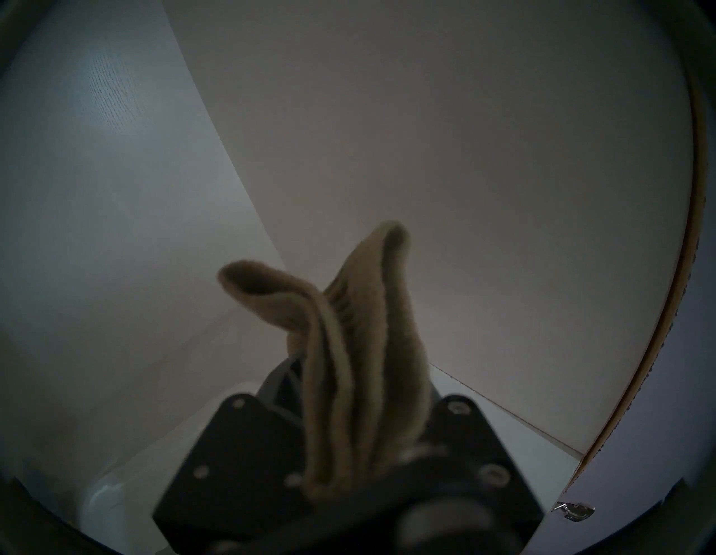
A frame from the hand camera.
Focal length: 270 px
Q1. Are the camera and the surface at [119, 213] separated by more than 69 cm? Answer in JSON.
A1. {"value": false}

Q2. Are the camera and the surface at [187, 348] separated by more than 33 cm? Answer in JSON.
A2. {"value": true}

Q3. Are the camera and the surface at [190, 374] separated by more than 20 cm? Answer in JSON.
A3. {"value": true}

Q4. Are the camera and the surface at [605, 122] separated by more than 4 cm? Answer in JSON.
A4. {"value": true}

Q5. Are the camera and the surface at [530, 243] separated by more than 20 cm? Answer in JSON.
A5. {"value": false}

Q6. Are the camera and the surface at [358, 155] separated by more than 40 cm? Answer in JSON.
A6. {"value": false}

